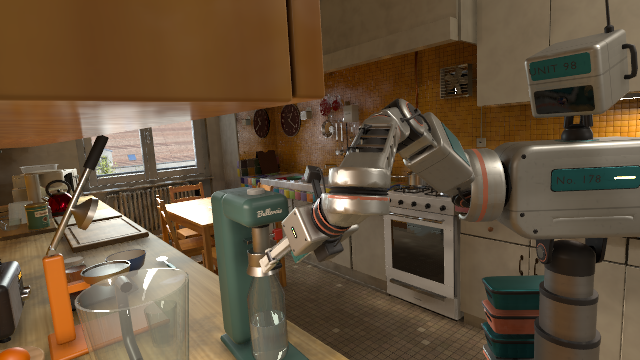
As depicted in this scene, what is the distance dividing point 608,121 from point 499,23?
2.912 feet

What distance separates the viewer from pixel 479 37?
2351 millimetres

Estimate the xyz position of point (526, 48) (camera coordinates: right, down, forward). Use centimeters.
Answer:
(124.3, -79.2, 214.9)

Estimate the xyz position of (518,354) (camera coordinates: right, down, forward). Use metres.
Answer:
(0.697, 0.613, 1.253)

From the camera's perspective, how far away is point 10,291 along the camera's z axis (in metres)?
0.93

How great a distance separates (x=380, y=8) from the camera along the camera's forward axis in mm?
2681

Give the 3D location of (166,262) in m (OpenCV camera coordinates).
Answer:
(-0.616, 0.331, 1.431)

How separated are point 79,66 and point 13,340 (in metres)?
1.18

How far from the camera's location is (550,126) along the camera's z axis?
7.874 ft

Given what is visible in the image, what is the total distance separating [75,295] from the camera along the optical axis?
1.14m

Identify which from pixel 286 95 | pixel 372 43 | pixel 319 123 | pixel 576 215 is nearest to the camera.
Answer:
pixel 286 95

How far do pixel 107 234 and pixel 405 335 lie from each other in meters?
1.93

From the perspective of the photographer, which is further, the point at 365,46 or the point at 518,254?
the point at 365,46

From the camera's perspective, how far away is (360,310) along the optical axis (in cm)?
277.1

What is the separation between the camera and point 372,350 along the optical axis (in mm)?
2264

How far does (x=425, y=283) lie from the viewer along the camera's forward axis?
2611 millimetres

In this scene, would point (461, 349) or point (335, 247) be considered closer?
point (335, 247)

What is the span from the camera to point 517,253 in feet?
6.97

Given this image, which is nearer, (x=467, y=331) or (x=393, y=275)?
(x=467, y=331)

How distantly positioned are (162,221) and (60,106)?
3.83 m

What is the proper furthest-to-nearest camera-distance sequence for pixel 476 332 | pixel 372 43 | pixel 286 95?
1. pixel 372 43
2. pixel 476 332
3. pixel 286 95

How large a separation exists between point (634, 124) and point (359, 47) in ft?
6.00

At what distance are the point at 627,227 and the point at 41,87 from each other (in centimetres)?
119.9
